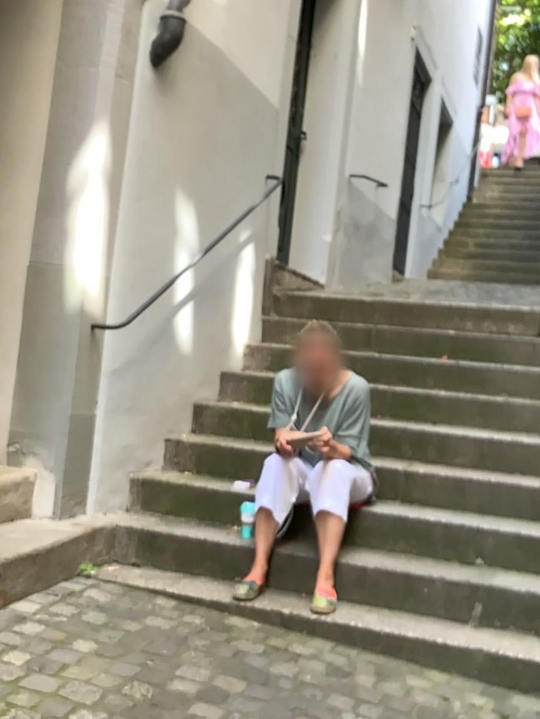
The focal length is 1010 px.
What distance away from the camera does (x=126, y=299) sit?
464cm

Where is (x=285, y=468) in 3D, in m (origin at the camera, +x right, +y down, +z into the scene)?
(0.06, 0.43, 3.97)

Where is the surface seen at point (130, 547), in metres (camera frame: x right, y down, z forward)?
(-0.58, 0.79, 4.25)

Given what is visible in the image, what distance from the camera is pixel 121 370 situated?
4.54 meters

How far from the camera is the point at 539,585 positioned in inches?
150

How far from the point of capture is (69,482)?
429 cm

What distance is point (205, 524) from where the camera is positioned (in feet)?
14.5

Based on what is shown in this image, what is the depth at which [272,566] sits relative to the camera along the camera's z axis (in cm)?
410

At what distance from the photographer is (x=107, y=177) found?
164 inches

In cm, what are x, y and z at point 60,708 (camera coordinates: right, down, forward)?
(-57, 94, 274)

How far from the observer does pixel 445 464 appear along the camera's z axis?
4.57 metres

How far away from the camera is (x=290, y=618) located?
3677 mm
